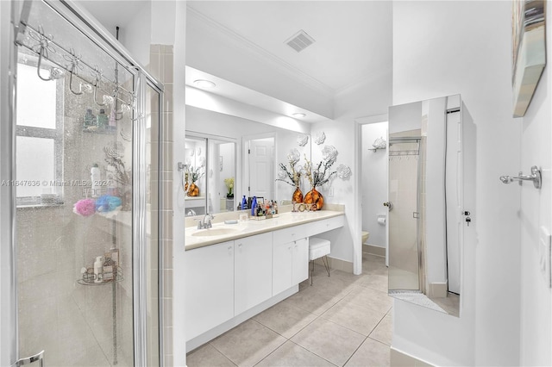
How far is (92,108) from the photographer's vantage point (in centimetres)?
85

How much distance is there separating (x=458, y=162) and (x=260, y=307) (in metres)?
2.07

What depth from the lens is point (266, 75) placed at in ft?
8.14

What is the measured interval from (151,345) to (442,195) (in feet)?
6.22

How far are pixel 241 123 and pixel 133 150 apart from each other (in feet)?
6.02

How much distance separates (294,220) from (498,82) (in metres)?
2.03

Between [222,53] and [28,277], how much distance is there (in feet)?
6.57

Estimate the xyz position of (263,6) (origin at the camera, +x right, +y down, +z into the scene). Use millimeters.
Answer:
(-100, -1421, 1853)

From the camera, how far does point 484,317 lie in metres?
1.27

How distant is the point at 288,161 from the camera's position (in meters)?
3.47

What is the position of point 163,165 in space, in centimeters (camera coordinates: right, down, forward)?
(-65, -10, 133)

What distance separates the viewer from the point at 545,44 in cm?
54

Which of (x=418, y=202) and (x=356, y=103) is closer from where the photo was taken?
(x=418, y=202)

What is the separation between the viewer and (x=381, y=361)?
1.67 meters

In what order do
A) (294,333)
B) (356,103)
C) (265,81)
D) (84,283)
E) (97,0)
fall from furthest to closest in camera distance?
(356,103), (265,81), (294,333), (97,0), (84,283)

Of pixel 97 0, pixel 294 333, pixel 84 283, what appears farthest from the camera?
pixel 294 333

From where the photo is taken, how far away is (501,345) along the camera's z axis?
48.2 inches

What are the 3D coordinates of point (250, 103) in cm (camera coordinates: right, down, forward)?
(-31, -96, 279)

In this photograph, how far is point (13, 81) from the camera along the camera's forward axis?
53cm

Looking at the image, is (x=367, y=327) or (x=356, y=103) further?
(x=356, y=103)

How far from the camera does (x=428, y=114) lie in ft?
4.64

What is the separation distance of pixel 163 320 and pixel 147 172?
866 mm

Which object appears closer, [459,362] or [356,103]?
[459,362]
